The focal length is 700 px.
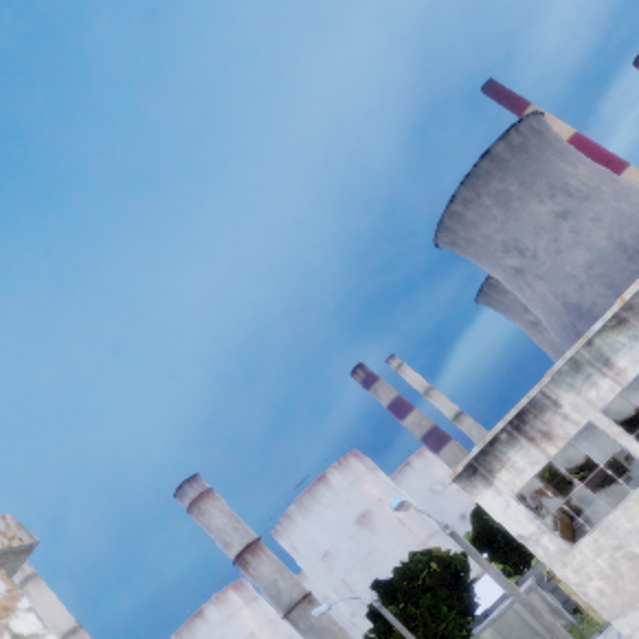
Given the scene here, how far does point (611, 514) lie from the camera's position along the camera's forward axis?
81.4ft

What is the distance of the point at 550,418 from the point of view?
25.9 metres

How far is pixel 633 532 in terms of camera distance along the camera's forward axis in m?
24.5

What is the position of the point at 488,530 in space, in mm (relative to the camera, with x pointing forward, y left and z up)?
(48879, -11342, -14914)

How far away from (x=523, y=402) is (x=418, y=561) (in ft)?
94.0

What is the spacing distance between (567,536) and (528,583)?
11.9 m

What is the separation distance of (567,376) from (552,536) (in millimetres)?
5632

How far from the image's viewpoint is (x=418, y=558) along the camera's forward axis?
5048 centimetres

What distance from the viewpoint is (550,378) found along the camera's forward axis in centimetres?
2572

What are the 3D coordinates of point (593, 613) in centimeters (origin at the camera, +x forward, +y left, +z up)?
(3648, -1382, -1537)

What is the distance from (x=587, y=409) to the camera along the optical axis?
25.6m

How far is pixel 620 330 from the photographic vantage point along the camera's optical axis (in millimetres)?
25739

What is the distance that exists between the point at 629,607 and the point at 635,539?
231 centimetres

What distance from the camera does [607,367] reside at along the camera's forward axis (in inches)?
1010

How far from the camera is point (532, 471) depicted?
25776 millimetres

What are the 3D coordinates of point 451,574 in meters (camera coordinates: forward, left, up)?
(47.21, -8.69, -17.57)
